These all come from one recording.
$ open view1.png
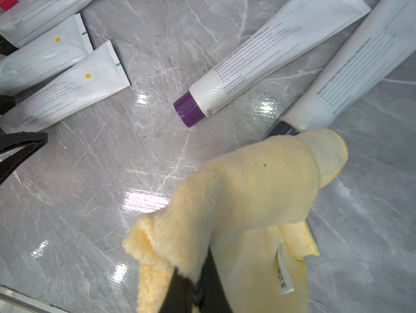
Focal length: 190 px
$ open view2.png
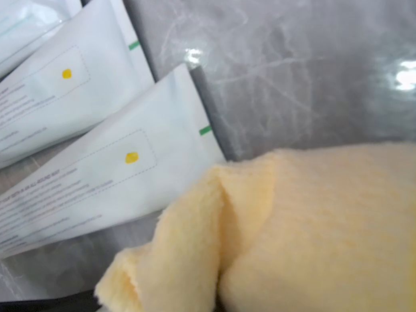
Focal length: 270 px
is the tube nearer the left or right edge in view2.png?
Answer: left
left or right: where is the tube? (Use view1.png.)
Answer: right
